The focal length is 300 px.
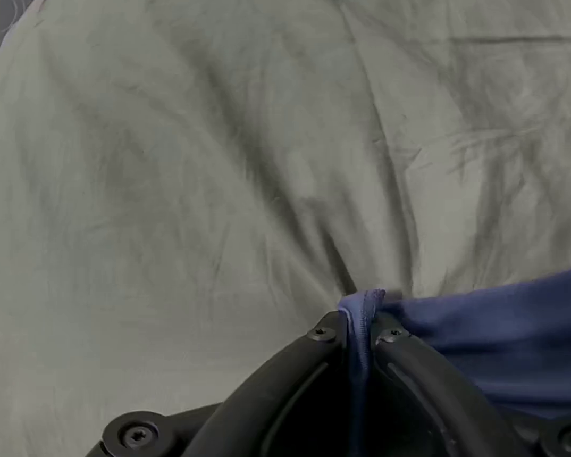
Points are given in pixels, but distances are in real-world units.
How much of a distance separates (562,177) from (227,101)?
5.80 inches

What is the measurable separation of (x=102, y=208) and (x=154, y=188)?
3.8 centimetres

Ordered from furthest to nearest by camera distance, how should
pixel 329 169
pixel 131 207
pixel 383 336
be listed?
pixel 131 207
pixel 329 169
pixel 383 336

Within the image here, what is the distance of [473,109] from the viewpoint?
0.317 feet

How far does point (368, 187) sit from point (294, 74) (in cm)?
6.4

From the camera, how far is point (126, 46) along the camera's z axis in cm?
18.0

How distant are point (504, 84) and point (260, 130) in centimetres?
10.8

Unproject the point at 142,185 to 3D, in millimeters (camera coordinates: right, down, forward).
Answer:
(-69, -18, 135)

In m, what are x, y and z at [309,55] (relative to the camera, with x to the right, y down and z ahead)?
(0.008, -0.080, 0.125)

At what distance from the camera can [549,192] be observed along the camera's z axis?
0.08 metres

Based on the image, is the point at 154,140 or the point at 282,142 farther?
the point at 154,140

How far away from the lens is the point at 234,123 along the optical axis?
127 millimetres

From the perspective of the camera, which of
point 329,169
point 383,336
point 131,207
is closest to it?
point 383,336

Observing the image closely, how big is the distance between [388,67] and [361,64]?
1.2cm

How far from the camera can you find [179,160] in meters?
0.13

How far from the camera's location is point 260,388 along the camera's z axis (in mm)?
72

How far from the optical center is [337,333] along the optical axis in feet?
0.30

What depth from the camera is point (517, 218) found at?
8.5 centimetres

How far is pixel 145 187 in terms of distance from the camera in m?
0.13

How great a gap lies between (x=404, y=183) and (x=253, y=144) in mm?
62

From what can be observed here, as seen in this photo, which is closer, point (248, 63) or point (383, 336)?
point (383, 336)

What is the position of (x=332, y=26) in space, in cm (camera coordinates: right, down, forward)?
(1.9, -10.0, 12.7)

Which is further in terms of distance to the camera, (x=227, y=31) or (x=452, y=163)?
(x=227, y=31)
